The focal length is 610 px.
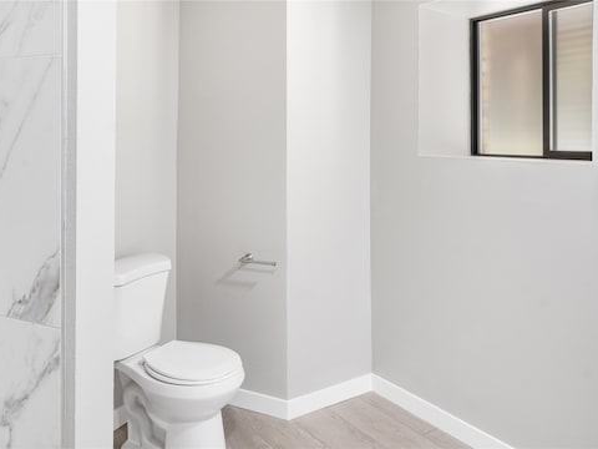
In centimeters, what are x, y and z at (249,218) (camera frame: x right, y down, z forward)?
(-24, -3, 306)

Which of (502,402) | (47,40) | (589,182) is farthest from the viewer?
(502,402)

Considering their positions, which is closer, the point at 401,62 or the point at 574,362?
the point at 574,362

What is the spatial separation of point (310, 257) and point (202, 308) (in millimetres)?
674

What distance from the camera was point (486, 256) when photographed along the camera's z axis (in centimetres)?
261

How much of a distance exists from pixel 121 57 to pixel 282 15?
782mm

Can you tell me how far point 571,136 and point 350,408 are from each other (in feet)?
5.50

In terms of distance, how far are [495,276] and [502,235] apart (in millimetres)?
180

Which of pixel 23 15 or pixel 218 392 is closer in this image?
pixel 23 15

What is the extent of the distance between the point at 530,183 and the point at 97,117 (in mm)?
1788

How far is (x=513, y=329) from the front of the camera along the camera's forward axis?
8.18 feet

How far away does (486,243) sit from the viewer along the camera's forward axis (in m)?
2.60

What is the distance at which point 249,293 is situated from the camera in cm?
309

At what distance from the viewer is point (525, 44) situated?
285cm

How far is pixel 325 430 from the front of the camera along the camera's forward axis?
288 centimetres

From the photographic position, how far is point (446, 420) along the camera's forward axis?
2.83 meters

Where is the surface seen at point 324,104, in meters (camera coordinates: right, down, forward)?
(0.13, -0.60, 3.04)

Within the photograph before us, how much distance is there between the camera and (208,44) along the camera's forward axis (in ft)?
10.3

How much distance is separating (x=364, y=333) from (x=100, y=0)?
8.16 feet

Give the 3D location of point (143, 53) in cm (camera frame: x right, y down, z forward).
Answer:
(-77, -85, 305)

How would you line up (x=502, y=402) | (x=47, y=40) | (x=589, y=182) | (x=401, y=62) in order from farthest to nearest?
(x=401, y=62) > (x=502, y=402) > (x=589, y=182) > (x=47, y=40)

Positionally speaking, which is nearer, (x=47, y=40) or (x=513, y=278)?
(x=47, y=40)

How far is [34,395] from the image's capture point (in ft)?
3.88
